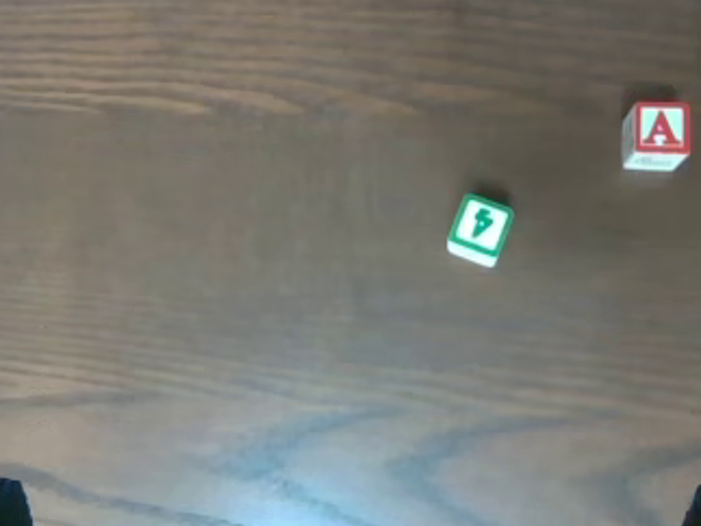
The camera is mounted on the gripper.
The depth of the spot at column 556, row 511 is 38.9 cm.
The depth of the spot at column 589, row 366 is 40.1 cm.
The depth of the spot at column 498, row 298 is 41.4 cm.
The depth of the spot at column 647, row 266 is 40.6 cm.
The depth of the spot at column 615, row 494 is 38.7 cm.
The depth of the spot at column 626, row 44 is 43.1 cm.
